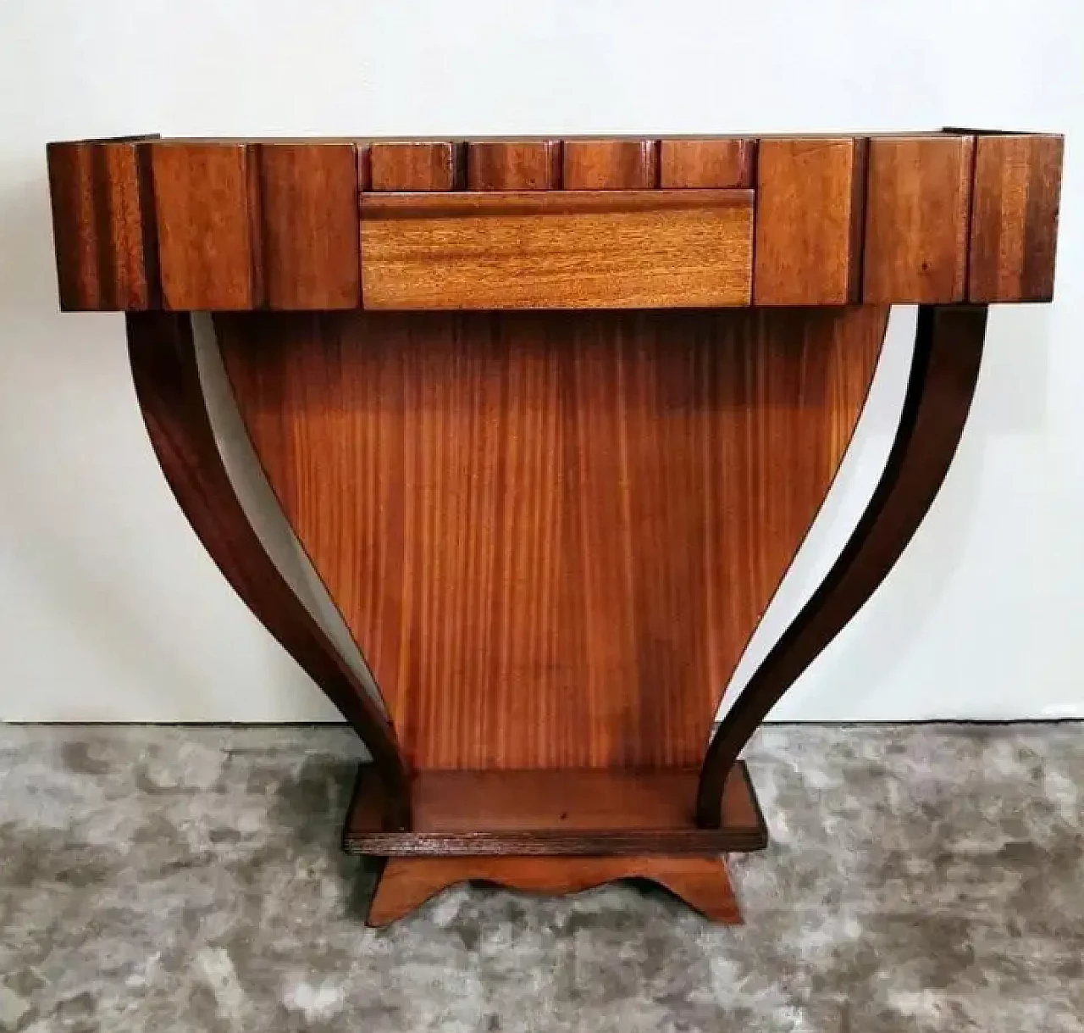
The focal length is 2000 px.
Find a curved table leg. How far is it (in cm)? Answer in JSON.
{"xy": [874, 530], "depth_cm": 176.3}
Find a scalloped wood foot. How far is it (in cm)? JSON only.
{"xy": [554, 878], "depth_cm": 196.0}
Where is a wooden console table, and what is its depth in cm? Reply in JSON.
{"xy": [557, 441], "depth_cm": 191.8}
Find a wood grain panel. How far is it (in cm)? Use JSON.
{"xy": [553, 508], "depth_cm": 194.7}
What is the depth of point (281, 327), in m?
1.851
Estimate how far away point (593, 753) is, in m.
2.048
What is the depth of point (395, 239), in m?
1.602
